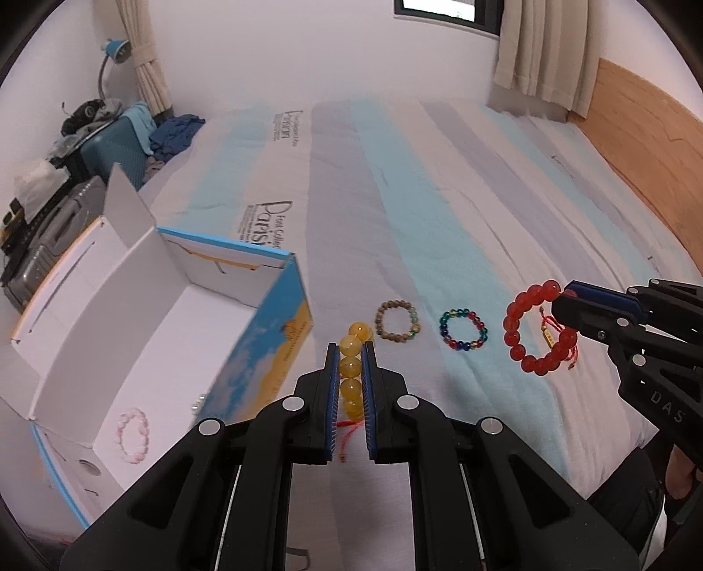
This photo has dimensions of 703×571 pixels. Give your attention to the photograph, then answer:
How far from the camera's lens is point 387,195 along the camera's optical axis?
0.531 meters

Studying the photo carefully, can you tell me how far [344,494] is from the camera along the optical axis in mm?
208

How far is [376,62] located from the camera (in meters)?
0.809

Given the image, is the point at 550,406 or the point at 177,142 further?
the point at 177,142

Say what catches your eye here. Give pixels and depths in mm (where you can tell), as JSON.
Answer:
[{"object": "yellow bead bracelet", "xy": [352, 365]}, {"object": "brown bracelet", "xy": [397, 319]}, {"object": "multicoloured bracelet", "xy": [464, 329]}, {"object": "striped bed", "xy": [439, 185], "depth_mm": 565}, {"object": "open box", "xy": [273, 325], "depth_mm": 234}, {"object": "pink bracelet", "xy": [132, 435]}]

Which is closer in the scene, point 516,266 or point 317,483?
point 317,483

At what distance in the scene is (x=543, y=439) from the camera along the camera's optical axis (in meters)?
0.224

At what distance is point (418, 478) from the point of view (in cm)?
4.9

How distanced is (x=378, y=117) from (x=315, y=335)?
845mm

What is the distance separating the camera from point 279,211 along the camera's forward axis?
50.3cm

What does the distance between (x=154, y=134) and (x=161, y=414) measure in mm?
1031

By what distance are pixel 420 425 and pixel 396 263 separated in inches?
13.74

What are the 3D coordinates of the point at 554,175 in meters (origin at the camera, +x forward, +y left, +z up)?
(0.653, -0.691, 0.379)

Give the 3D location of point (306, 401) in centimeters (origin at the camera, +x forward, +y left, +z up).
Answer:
(7.8, 1.3, -3.5)

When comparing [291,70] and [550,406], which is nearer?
[550,406]

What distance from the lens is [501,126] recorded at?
84.0cm

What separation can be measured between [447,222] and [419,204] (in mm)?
71

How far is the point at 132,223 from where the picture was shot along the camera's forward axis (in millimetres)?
327
